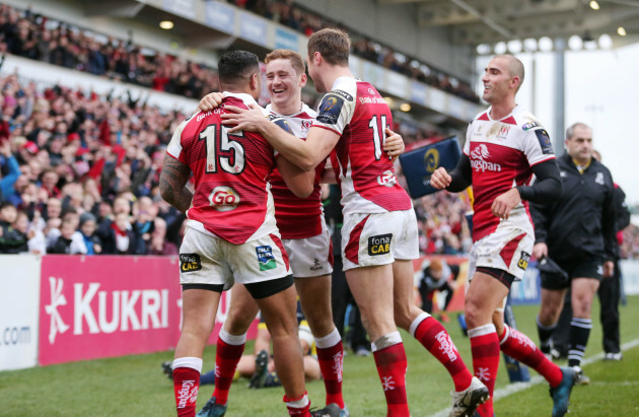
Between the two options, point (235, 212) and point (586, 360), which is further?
point (586, 360)

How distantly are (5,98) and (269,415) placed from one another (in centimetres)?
1042

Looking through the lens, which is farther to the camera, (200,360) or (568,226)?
(568,226)

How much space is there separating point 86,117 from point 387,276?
40.4 feet

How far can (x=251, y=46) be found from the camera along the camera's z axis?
30.1 meters

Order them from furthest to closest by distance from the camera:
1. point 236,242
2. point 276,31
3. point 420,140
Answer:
point 420,140, point 276,31, point 236,242

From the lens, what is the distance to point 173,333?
32.8 feet

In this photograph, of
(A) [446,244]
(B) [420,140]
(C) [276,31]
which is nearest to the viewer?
(A) [446,244]

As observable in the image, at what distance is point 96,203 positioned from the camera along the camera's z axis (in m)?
11.4

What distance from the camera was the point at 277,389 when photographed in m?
6.79

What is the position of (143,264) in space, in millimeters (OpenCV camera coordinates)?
(-2190, 694, 9602)

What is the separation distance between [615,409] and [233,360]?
9.21ft

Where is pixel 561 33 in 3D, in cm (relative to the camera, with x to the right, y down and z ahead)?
(1368, -987, 4362)

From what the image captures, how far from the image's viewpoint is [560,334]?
9391 mm

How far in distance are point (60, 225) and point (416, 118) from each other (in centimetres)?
3607

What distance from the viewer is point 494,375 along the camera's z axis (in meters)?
4.92

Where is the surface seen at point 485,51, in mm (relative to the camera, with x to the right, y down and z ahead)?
(10728, -10170, 49906)

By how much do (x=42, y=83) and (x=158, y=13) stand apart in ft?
29.1

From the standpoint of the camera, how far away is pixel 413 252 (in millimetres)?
4781

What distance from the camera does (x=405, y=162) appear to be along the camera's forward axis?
6.35m

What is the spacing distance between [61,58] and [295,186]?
16.1m

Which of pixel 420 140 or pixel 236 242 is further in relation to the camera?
pixel 420 140

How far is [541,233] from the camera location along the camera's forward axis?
25.2 ft
